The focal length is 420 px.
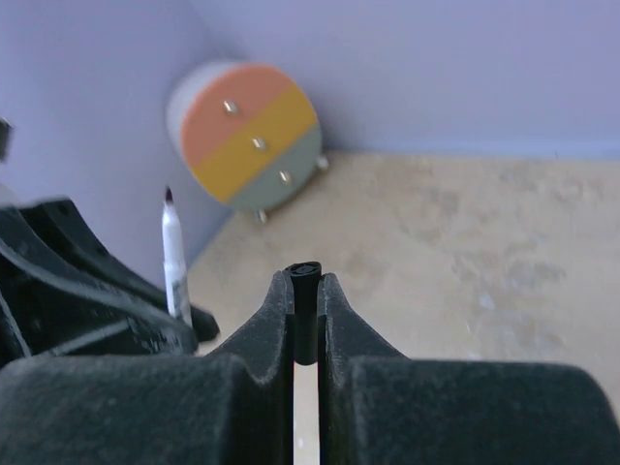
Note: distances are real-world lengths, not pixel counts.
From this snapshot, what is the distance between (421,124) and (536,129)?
6.83 inches

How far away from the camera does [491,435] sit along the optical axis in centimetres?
3.0

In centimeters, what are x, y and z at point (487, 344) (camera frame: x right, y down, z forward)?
(19.0, 12.0, 44.4)

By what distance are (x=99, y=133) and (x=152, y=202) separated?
15.0cm

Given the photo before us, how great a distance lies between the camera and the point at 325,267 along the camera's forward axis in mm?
633

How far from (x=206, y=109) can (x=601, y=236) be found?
1.806ft

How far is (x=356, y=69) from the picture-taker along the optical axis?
0.679m

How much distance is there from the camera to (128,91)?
0.726 metres

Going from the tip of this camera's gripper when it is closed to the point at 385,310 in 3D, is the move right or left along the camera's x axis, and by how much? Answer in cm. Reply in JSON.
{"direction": "right", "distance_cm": 9.6}

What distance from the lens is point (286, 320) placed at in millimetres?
100

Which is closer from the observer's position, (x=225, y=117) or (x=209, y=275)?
(x=225, y=117)

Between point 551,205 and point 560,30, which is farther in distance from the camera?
point 551,205

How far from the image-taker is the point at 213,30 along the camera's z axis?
794mm

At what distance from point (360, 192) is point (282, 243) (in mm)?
160

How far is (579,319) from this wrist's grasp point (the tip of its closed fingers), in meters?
0.389

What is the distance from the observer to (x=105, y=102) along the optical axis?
2.300 feet

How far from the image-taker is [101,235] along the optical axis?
2.383 ft

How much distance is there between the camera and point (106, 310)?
0.663 feet

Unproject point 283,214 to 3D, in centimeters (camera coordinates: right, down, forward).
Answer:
(-4.9, -3.3, 77.4)

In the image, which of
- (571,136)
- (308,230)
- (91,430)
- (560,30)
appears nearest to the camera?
(91,430)

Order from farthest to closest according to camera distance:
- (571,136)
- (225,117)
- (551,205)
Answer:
(225,117)
(571,136)
(551,205)

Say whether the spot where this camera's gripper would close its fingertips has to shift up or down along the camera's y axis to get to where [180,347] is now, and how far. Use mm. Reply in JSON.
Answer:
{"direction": "down", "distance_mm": 36}

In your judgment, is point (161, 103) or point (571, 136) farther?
point (161, 103)

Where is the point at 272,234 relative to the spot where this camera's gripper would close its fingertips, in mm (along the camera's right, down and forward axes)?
(-66, -13, 600)

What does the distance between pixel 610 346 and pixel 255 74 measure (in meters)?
0.576

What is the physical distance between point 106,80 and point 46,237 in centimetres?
57.4

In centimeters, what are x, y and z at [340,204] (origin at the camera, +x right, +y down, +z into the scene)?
(5.2, -4.7, 71.5)
